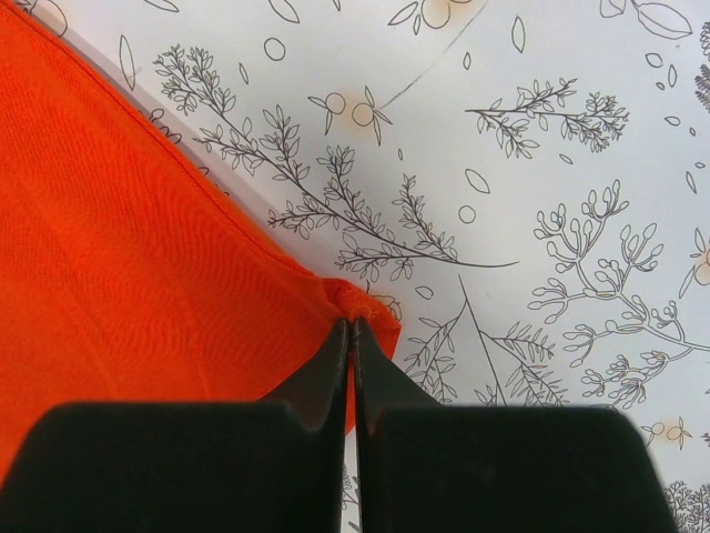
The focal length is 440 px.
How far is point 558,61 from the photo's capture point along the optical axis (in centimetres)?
13.6

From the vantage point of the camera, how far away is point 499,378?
16.9 centimetres

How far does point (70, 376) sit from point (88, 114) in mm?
92

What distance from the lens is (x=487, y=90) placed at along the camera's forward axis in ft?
0.448

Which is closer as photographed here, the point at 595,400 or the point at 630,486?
the point at 630,486

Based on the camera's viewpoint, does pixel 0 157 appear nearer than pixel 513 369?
Yes

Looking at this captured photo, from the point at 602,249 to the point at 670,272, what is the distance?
0.031 m

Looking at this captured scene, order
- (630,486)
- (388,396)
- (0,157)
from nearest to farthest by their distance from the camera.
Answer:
(630,486) → (388,396) → (0,157)

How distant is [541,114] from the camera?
14.1 cm

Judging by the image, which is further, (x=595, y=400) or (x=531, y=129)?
(x=595, y=400)

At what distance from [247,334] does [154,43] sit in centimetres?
9.4

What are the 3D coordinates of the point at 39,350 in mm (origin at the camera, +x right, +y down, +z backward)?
(-110, 27, -150)

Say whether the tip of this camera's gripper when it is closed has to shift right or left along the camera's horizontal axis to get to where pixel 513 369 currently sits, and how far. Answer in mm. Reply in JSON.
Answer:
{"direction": "right", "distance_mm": 62}

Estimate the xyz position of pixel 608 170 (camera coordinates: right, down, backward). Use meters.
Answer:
(0.087, -0.035, -0.149)

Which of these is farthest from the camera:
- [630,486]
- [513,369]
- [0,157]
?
[513,369]

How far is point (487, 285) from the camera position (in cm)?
15.7

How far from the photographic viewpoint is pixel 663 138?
14.7 cm

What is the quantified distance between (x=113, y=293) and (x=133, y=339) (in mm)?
18

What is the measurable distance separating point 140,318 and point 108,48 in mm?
83

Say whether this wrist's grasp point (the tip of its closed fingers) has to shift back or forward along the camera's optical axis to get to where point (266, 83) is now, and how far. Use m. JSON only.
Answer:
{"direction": "back", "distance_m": 0.020}

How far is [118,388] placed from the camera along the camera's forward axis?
15.7cm

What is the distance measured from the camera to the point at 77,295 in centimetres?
14.5

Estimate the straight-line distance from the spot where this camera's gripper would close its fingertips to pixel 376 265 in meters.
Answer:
0.023

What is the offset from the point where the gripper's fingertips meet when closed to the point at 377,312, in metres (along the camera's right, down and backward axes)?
(0.009, -0.005, -0.003)

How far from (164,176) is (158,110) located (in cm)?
1.9

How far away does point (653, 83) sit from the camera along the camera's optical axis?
14.2 cm

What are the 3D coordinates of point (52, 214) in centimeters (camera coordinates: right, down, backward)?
(-9.4, -1.8, -13.4)
